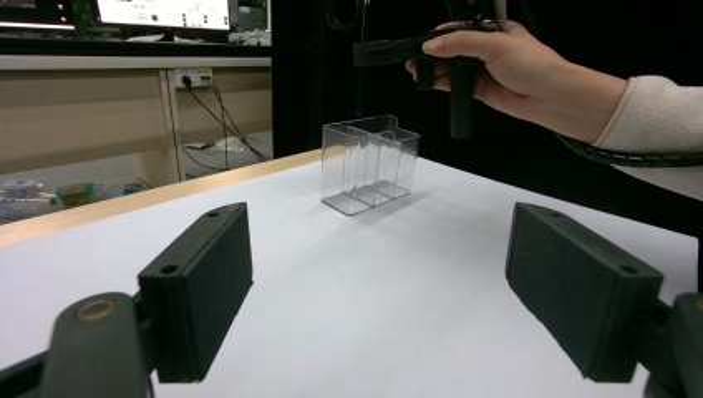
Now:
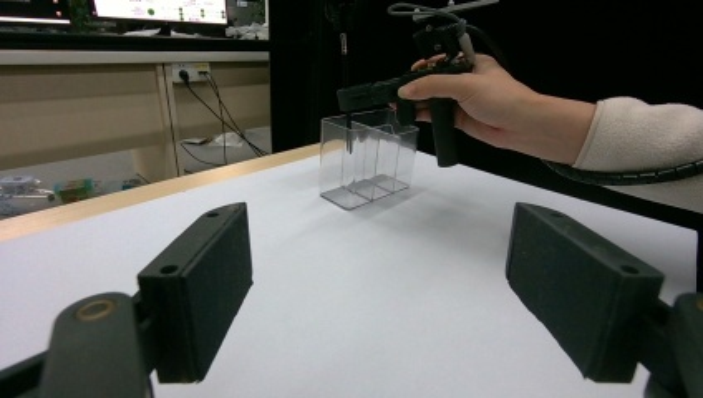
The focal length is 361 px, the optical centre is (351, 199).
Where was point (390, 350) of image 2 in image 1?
[391, 357]
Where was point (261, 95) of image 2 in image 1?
[262, 100]
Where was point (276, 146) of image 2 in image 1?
[277, 152]
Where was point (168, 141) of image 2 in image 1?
[170, 146]
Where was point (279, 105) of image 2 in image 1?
[281, 110]
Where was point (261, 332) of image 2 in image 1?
[261, 338]
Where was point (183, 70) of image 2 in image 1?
[185, 75]
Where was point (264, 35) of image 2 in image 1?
[266, 41]
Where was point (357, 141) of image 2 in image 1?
[358, 147]
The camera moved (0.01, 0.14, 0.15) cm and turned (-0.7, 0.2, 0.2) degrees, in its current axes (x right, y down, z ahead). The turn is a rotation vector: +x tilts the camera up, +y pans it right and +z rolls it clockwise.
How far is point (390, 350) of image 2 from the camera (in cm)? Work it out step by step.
In image 1: (391, 357)
Lens distortion: small
With the camera's turn undone = (391, 357) rotated by (0.7, -0.2, -0.2) degrees = (390, 352)
Parallax in y = 352 - 350 = 2 px, too small to triangulate
Depth by eye: about 25.6 cm
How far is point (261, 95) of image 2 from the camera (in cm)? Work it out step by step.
In image 1: (262, 100)
Lens distortion: small
With the camera's turn undone = (262, 100) rotated by (0.7, -0.2, -0.2) degrees = (260, 95)
Parallax in x = 260 - 261 = -1 px, too small to triangulate
Depth by eye: about 178.4 cm
